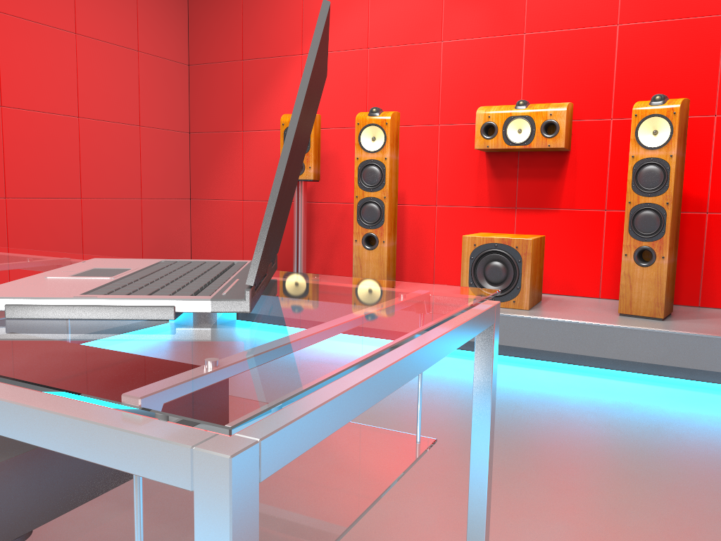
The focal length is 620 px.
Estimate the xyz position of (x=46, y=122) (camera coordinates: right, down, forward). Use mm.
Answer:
(-1847, -873, 3677)

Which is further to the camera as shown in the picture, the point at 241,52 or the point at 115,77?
the point at 241,52

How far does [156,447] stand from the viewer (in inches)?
13.2

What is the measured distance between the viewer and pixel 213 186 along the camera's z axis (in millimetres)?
4705

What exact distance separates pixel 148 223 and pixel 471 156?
231 centimetres

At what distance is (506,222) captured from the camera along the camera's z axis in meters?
3.75

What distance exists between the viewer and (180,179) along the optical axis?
15.4 ft

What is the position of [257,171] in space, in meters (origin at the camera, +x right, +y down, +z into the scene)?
(-0.75, -0.72, 4.52)

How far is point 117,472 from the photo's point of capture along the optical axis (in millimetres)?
657

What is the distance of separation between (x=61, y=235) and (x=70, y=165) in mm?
433

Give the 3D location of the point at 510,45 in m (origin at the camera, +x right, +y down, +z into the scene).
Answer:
(0.88, -1.31, 3.64)

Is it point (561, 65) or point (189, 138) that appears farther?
point (189, 138)

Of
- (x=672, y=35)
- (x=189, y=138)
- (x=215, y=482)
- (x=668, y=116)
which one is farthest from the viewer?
(x=189, y=138)

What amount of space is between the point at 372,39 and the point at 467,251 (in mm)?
1658

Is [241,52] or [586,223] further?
[241,52]

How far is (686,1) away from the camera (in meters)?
3.23

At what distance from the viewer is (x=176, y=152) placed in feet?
15.2

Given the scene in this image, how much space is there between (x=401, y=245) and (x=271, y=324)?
3531 millimetres

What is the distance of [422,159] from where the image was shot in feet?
12.9

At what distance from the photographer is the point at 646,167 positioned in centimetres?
291

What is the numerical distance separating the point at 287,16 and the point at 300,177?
4.31 ft

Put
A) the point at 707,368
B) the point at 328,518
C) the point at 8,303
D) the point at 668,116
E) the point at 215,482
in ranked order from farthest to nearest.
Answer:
the point at 668,116 > the point at 707,368 > the point at 328,518 > the point at 8,303 > the point at 215,482

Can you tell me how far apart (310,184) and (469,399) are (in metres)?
2.26
